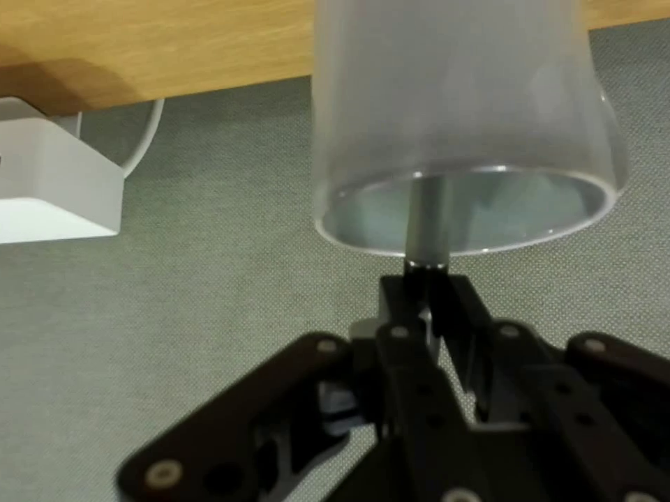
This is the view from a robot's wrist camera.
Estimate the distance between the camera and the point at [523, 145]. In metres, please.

Maybe 0.126 m.

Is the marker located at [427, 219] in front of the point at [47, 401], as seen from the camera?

Yes

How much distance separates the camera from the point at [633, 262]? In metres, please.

Close to 0.339 m.

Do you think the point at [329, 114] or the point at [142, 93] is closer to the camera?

The point at [329, 114] is nearer.

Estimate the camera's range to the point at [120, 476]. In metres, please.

0.080 m.

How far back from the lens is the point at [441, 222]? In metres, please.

The camera is 0.157 m from the point at [441, 222].

